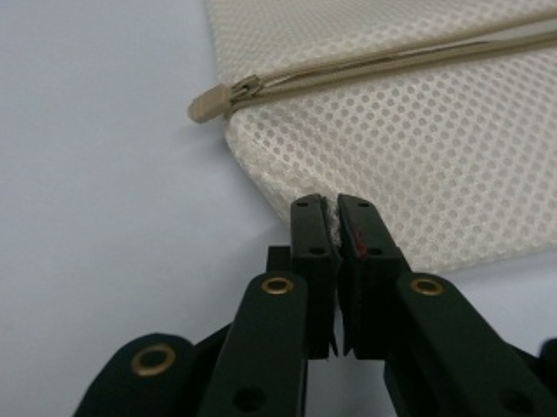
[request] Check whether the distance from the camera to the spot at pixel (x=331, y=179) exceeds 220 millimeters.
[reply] No.
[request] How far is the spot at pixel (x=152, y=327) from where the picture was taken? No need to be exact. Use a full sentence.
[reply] From the look of it, the spot at pixel (x=152, y=327) is 109 millimeters from the camera.
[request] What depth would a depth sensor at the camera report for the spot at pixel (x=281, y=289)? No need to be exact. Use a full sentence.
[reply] In this image, the depth of the spot at pixel (x=281, y=289) is roughly 71 millimeters.
